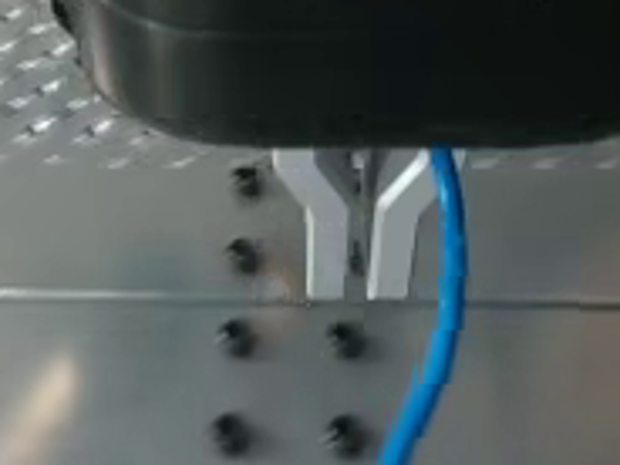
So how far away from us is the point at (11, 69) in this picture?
Approx. 0.361 m
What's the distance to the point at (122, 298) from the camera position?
Approx. 0.296 m
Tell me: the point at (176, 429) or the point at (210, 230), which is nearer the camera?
The point at (176, 429)
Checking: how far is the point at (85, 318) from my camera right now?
Approx. 0.291 m
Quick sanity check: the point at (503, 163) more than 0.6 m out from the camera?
No
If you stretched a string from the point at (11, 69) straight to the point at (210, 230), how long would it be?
Approx. 0.106 m
